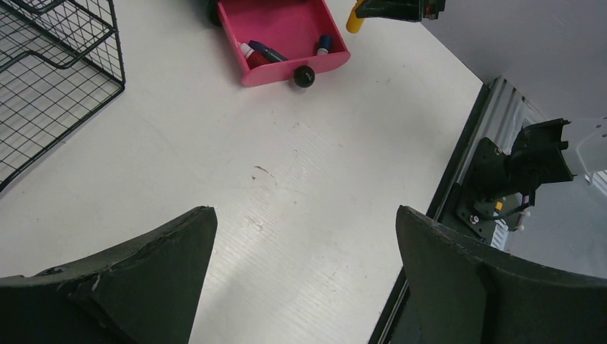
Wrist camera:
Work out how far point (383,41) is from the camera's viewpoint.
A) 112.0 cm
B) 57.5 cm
B
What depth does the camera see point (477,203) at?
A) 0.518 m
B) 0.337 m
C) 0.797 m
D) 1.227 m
A
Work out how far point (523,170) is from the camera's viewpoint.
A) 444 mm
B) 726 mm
A
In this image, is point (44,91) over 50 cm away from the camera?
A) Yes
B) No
B
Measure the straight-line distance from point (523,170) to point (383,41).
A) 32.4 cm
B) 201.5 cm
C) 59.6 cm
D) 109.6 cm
A
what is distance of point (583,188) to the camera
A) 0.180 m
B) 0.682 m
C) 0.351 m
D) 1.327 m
B
